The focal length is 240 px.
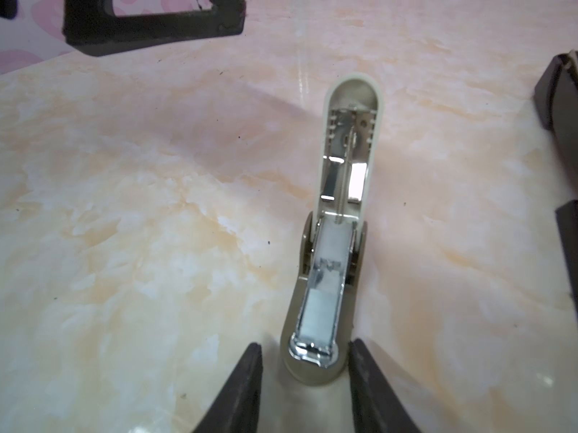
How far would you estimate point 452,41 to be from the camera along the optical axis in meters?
0.267

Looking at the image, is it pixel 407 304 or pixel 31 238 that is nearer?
pixel 407 304

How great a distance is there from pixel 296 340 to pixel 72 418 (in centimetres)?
9.1

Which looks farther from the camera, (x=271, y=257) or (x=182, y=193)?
(x=182, y=193)

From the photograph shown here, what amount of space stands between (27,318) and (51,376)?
0.117 feet

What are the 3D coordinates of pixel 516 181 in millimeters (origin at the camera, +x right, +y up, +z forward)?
(141, 20, 141)

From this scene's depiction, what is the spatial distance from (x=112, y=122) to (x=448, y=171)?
275mm

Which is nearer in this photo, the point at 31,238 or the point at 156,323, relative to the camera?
the point at 156,323

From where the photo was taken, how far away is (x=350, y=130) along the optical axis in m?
0.098

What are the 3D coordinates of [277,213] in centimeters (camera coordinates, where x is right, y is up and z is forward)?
(-0.6, 0.2, 14.6)

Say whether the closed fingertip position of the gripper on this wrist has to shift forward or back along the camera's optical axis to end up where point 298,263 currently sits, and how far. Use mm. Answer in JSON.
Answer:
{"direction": "forward", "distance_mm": 31}

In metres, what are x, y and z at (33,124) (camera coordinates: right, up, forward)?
(-0.233, 0.079, 0.237)

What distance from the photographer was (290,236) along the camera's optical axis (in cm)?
13.5

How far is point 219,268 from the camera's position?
12.9 centimetres

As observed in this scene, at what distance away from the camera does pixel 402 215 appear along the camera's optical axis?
13.5cm

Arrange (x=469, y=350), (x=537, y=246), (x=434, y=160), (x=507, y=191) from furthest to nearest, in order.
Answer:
(x=434, y=160), (x=507, y=191), (x=537, y=246), (x=469, y=350)

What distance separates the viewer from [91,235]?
151mm

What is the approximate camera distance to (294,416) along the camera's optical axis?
8.9 centimetres

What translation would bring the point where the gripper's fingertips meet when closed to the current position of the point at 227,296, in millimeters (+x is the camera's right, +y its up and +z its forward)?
(-34, 15, 25)

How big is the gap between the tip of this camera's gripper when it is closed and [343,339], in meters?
0.018

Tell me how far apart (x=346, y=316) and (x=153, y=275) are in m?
0.100

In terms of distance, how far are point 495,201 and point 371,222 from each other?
75 mm

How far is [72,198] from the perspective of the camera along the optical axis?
0.171 meters

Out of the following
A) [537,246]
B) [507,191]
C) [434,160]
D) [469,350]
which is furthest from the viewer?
[434,160]

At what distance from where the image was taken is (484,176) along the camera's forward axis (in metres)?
0.145

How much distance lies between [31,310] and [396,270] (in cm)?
18.0

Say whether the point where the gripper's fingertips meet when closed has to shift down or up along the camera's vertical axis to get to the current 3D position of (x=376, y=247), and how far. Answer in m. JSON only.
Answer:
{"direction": "up", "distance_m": 0.035}
